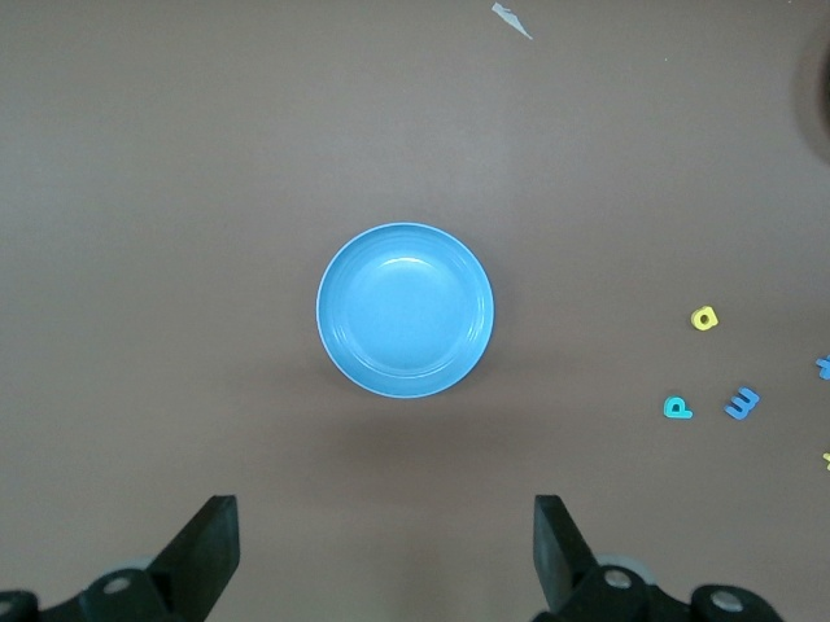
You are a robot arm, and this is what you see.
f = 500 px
width (the blue plate at (405, 297)): 19.6 cm
the blue plate at (405, 297) distance from lens: 57.5 cm
